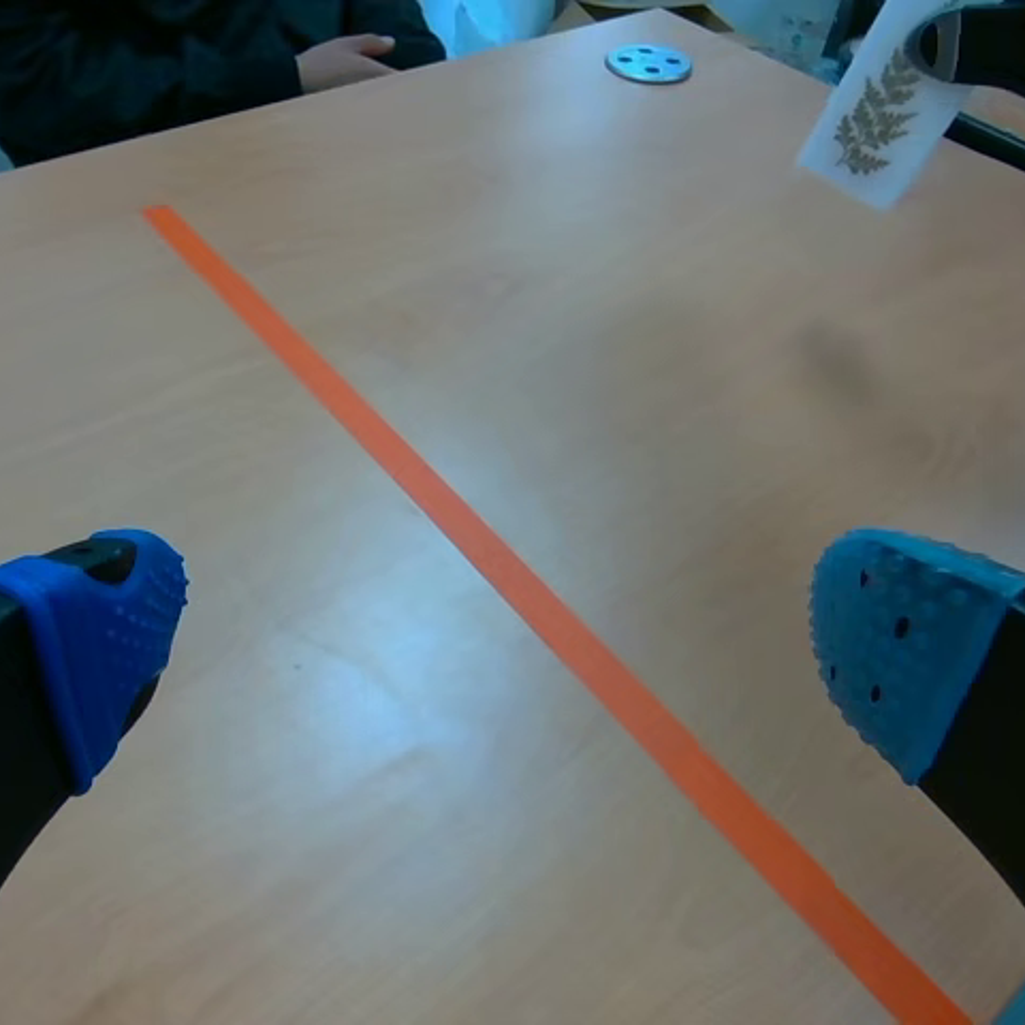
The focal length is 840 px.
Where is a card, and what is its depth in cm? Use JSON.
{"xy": [868, 120], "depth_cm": 41.5}
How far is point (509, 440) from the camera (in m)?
0.43
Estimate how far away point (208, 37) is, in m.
0.83
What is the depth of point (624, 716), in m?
0.33
